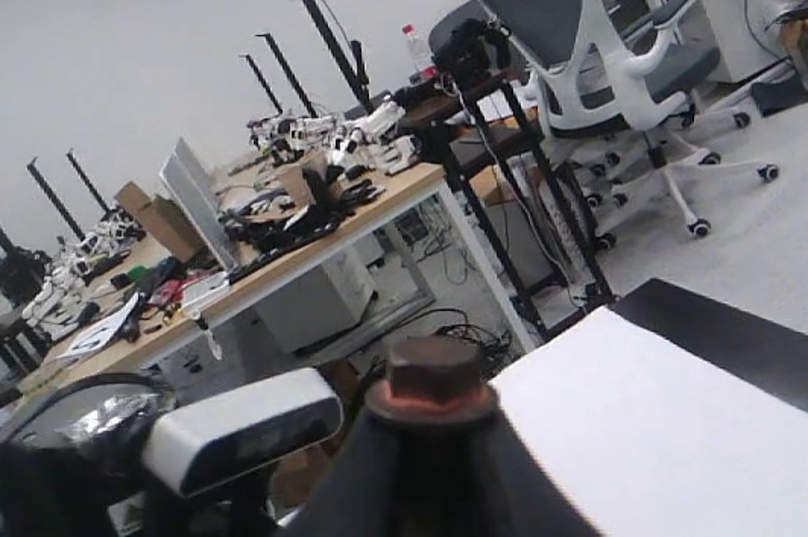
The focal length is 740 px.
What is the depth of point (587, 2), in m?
2.313
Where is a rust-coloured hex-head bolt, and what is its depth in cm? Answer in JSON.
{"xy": [436, 369], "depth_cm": 10.3}
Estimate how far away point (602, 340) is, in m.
0.796
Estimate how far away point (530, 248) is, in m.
2.658
